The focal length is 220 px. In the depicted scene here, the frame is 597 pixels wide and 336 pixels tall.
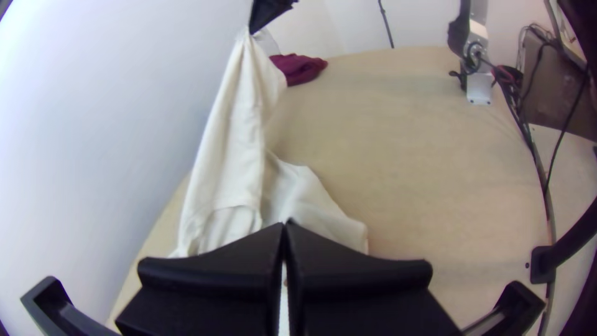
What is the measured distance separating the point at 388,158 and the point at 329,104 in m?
0.218

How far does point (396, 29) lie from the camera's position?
128.6 centimetres

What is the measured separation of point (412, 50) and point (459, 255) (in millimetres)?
570

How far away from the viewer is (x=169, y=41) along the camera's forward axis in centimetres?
56.2

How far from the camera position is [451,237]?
7.14 inches

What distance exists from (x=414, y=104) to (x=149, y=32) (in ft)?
2.575

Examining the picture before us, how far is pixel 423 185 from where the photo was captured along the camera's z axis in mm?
241

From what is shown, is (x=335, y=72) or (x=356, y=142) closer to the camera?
(x=356, y=142)

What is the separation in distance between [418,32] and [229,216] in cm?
188.9

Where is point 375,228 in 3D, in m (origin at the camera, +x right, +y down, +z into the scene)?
(0.113, 0.069, 0.240)

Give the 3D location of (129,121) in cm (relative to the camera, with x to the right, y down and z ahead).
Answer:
(-45.7, -15.0, 50.3)

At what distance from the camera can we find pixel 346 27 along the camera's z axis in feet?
4.883

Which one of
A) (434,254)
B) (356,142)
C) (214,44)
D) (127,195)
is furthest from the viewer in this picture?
(214,44)

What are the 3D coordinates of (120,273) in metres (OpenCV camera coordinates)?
(-0.505, 0.314, 0.465)

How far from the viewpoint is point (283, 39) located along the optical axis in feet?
3.404

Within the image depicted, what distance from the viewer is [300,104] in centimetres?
51.9

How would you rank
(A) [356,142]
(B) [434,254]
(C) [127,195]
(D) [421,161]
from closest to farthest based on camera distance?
(B) [434,254] → (D) [421,161] → (A) [356,142] → (C) [127,195]

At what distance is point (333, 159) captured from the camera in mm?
347

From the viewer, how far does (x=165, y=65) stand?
569 mm

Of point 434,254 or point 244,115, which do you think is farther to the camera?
point 244,115

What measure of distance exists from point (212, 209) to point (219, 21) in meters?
0.814

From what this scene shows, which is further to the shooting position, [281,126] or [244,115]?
[281,126]

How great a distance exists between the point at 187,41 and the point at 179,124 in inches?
12.55
